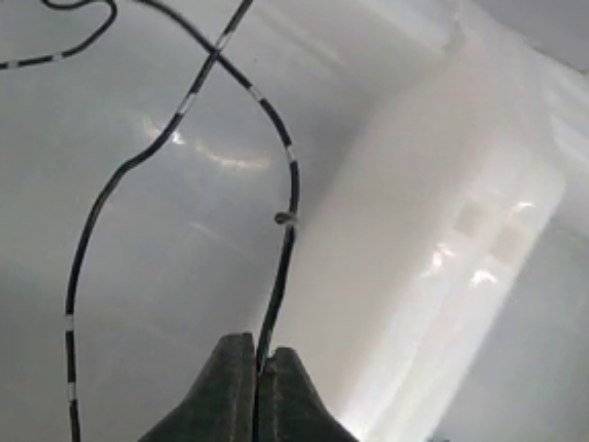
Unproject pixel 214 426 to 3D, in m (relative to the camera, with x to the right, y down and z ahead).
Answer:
(-0.010, 0.026, 0.100)

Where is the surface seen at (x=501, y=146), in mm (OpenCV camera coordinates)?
(41, -14, 159)

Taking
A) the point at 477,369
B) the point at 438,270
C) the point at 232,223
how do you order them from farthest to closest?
the point at 477,369 > the point at 232,223 > the point at 438,270

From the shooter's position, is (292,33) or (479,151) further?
(292,33)

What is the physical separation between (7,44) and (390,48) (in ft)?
0.313

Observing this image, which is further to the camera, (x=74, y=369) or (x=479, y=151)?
(x=74, y=369)

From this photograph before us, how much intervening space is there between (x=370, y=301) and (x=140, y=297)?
0.257ft

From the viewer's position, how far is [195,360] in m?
0.221

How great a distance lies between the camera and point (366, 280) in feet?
0.559

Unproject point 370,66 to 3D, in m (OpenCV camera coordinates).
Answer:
(0.019, -0.039, 0.209)

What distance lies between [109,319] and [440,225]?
0.327 ft

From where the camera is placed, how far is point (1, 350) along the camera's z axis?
20.6 centimetres

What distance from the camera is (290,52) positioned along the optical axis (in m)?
0.220

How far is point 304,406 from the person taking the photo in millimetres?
109

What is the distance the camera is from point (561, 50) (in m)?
0.296

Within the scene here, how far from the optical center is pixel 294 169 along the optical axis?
22.5 centimetres

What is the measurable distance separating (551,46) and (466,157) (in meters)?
0.157

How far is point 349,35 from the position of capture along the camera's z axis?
0.657ft

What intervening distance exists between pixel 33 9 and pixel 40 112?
1.00 inches

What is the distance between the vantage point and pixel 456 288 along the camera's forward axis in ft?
0.515

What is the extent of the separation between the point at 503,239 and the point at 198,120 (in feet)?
0.307

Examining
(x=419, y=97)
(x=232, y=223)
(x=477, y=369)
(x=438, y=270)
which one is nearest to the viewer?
(x=438, y=270)
